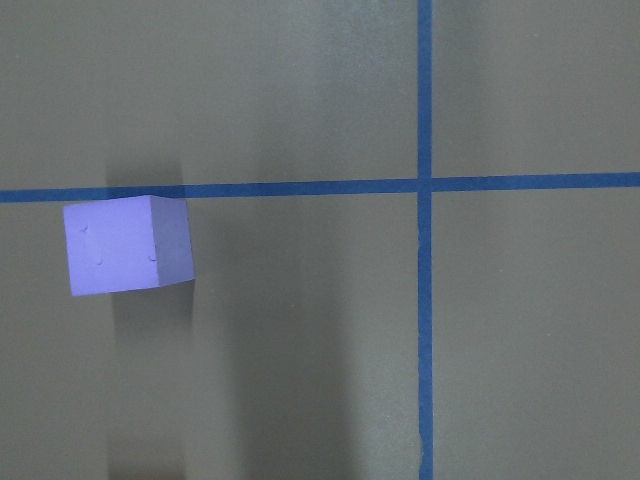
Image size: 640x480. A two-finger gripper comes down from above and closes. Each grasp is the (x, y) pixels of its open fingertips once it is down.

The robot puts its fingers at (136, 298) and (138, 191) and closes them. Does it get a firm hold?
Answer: Yes

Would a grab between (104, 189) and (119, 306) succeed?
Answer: Yes

